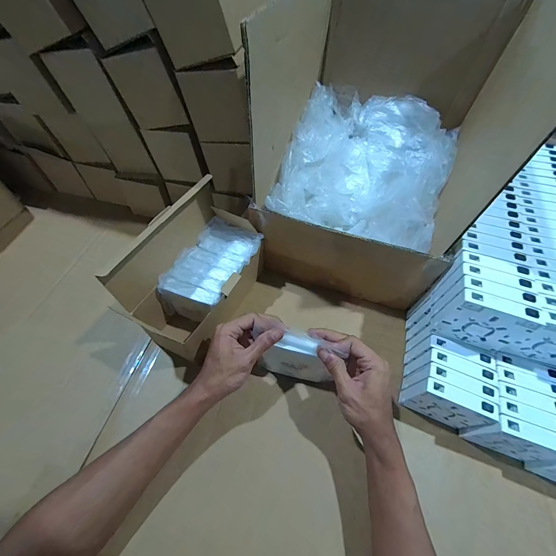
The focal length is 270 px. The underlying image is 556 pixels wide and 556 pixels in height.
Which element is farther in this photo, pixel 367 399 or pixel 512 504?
pixel 512 504

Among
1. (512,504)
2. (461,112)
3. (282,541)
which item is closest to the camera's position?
(282,541)

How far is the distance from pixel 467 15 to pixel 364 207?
0.303 m

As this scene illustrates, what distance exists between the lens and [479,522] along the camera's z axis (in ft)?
1.094

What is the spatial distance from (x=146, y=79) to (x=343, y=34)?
0.323 meters

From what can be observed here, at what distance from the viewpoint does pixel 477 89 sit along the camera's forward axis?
0.446m

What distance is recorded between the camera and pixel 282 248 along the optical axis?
468mm

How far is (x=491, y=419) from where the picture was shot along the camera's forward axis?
324 mm

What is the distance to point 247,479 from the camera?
13.48 inches

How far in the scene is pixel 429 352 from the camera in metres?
0.370

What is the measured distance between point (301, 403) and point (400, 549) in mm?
180

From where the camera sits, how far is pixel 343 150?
1.498 feet

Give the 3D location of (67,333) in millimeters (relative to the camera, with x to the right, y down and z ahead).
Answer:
(-340, 90, 434)

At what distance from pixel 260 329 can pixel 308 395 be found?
140mm

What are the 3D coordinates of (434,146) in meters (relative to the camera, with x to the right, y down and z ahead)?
(0.270, -0.228, 0.462)

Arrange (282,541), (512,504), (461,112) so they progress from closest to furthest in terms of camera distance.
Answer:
(282,541)
(512,504)
(461,112)

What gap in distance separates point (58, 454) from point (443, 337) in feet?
1.765

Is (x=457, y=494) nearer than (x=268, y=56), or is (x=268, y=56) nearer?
(x=457, y=494)

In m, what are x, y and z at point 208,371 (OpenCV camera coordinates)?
(-0.087, 0.118, 0.337)

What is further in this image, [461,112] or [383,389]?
[461,112]

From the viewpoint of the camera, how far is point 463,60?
0.428m

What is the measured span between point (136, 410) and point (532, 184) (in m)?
0.716

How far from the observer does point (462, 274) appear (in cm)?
33.9
